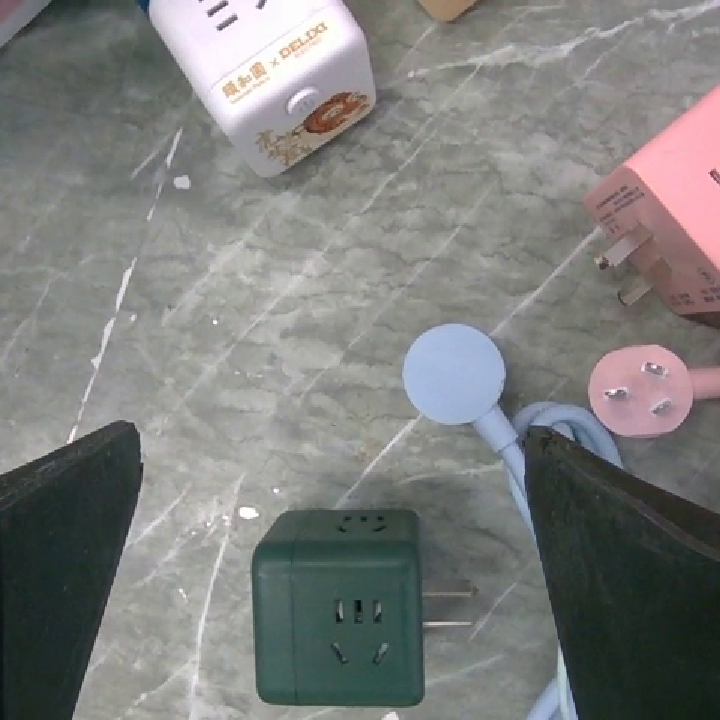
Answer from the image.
[request] Please check if the fingers are aligned to the white plug block located at column 269, row 53 within 0.02 metres. (Y/N)
[reply] N
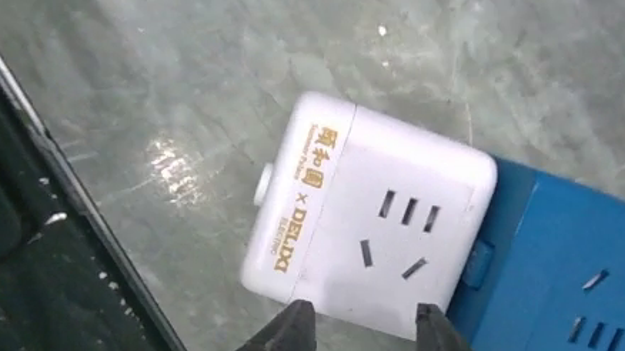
[request] Please check if the fingers are aligned to the blue cube socket located at column 574, row 293 within 0.025 metres. (Y/N)
[reply] N
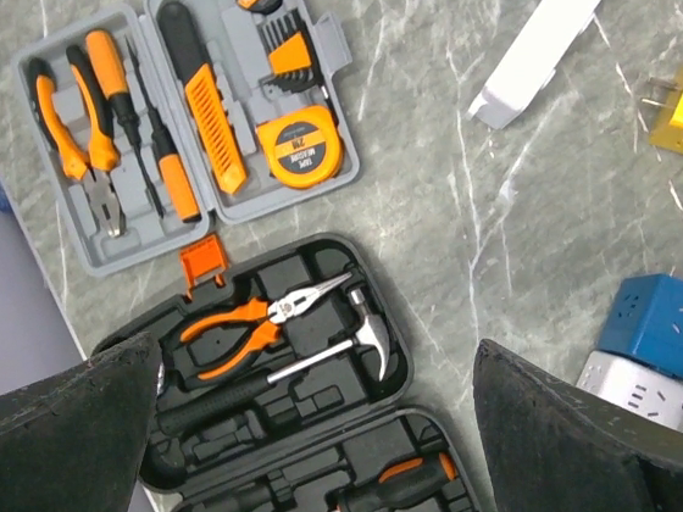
[request] Please check if the fingers are aligned to the grey tool case located at column 257, row 101 within 0.05 metres. (Y/N)
[reply] N
